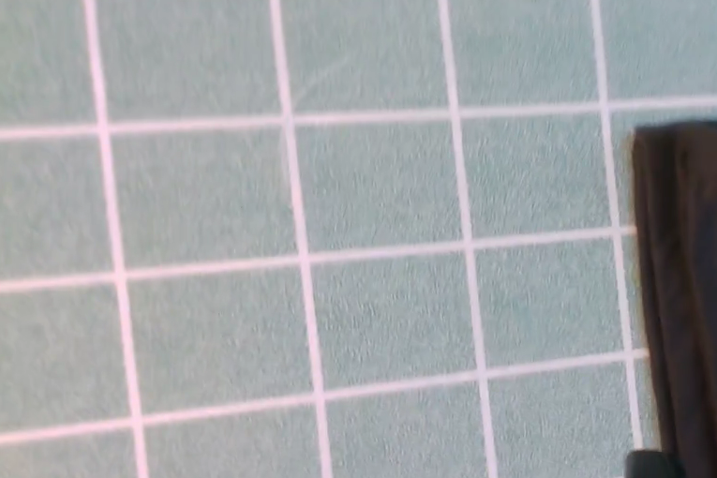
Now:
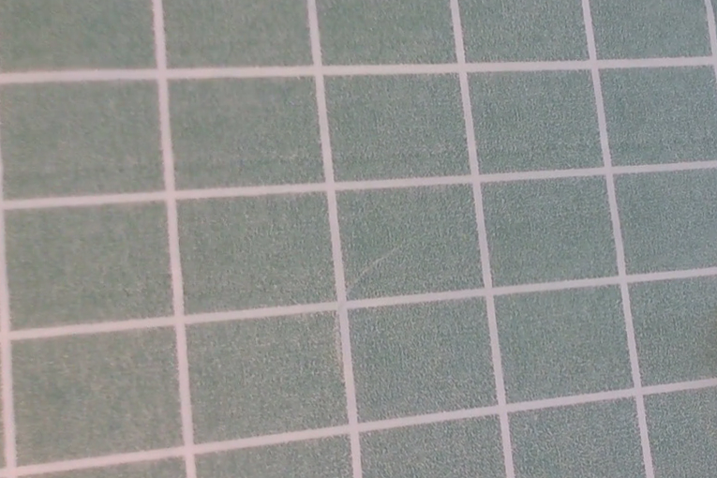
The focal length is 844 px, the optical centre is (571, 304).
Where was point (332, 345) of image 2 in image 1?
[277, 165]
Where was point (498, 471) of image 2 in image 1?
[464, 310]
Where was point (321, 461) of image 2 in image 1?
[268, 293]
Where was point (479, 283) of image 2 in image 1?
[444, 102]
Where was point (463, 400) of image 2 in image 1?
[425, 233]
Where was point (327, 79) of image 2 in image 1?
out of view
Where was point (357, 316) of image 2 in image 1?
[306, 133]
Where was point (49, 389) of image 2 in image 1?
out of view
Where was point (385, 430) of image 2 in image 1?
[340, 263]
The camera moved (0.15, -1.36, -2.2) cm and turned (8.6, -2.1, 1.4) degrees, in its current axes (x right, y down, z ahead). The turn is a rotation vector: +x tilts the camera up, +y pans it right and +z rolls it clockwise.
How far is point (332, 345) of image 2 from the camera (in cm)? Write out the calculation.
Match in image 1: (277, 165)
Lens distortion: small
Without the rotation = (277, 165) rotated by (-8.6, 2.1, -1.4) degrees = (313, 300)
Disparity in y = 300 - 345 = -45 px
Pixels from centre = 300 - 304 = -4 px
Depth = (focal length × move down - pixels from centre × move ahead) / disparity = (844 × (-1.36) - (-4) × (-2.2)) / (-45) = (-1147.84 - 8.8) / (-45) = -1156.64 / (-45) = 25.7 cm
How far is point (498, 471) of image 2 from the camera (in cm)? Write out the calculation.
Match in image 1: (464, 310)
Lens distortion: small
Without the rotation = (464, 310) rotated by (-8.6, 2.1, -1.4) degrees = (496, 440)
Disparity in y = 440 - 471 = -31 px
Pixels from centre = 440 - 304 = 136 px
Depth = (focal length × move down - pixels from centre × move ahead) / disparity = (844 × (-1.36) - 136 × (-2.2)) / (-31) = (-1147.84 - (-299.2)) / (-31) = -848.64 / (-31) = 27.4 cm
